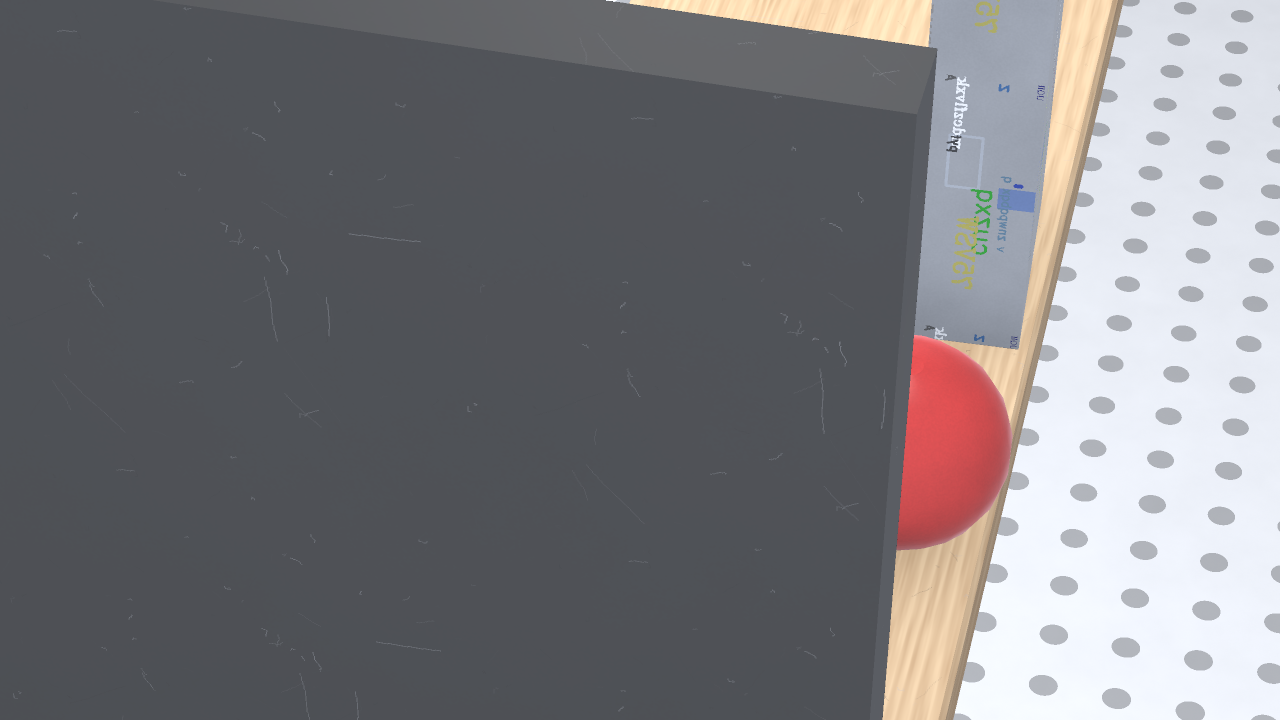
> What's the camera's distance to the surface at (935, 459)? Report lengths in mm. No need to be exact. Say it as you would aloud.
Nine hundred ninety-six millimetres
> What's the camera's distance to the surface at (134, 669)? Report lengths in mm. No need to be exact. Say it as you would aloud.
Six hundred sixty-nine millimetres
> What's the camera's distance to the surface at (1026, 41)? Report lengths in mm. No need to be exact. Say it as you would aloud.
One thousand thirty-four millimetres
